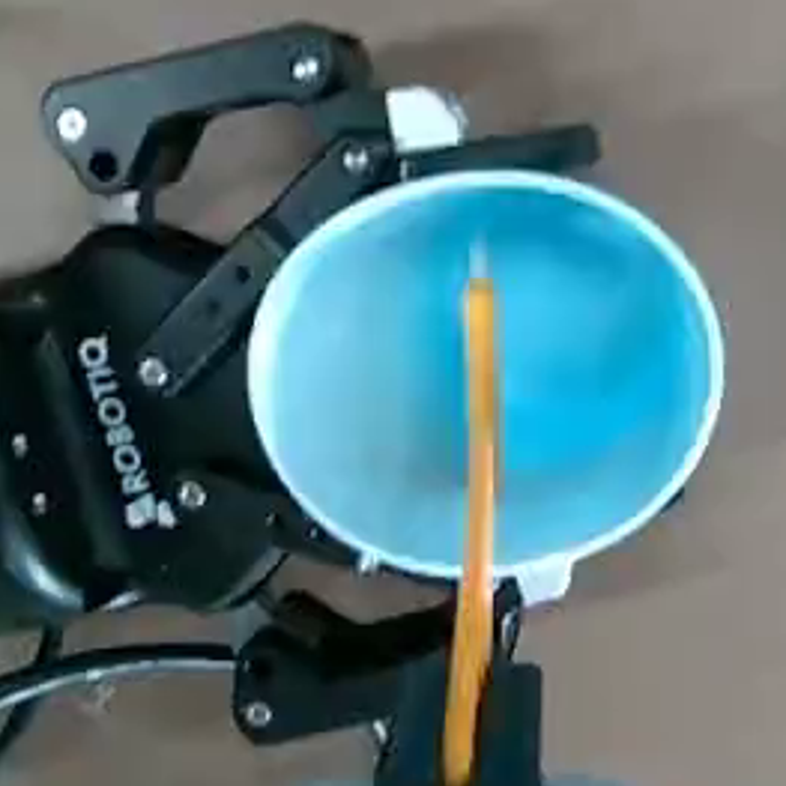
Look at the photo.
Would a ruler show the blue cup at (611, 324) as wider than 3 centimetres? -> yes
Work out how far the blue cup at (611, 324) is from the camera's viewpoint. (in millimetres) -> 197
